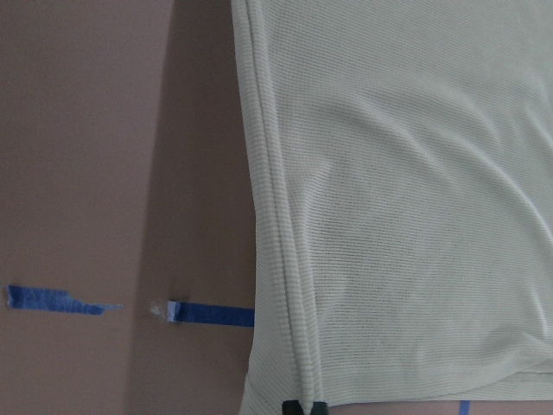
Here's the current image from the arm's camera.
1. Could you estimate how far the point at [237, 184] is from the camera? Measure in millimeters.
The depth is 221 mm.
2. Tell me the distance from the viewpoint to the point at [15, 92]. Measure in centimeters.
Looks like 17.9 cm.
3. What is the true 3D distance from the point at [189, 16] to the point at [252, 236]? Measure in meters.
~0.121 m
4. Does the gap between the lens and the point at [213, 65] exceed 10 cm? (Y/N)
Y
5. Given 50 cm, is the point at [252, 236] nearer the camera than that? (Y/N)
Y
